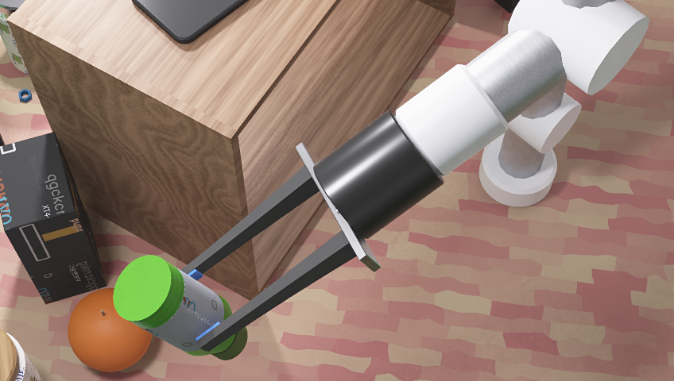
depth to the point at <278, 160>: 117.7 centimetres
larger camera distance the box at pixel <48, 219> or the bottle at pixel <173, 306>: the box
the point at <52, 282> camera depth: 107.1 centimetres
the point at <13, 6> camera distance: 113.2 centimetres
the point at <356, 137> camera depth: 70.7 centimetres
